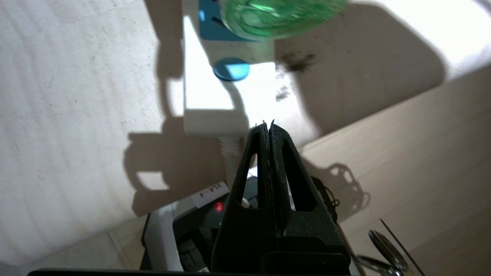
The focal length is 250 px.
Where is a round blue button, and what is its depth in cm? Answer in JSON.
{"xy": [231, 68], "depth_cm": 14.1}
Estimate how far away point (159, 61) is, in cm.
16.8
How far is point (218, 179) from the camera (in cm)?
18.1
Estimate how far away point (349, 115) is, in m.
0.19
